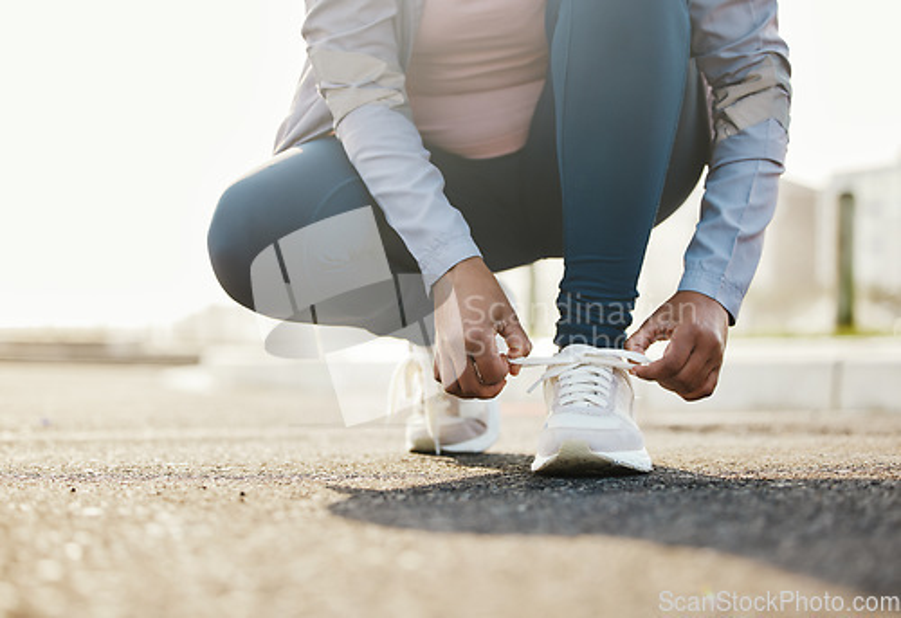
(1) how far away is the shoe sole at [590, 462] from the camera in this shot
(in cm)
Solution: Around 110.5 cm.
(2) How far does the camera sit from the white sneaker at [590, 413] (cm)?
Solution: Around 111.9 cm.
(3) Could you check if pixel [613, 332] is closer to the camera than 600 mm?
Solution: No.
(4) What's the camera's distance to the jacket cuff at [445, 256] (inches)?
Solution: Around 44.6 in.
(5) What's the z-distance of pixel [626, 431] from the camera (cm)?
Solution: Around 112.6 cm.
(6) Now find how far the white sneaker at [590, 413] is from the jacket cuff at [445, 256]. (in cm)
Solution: Around 18.1 cm.
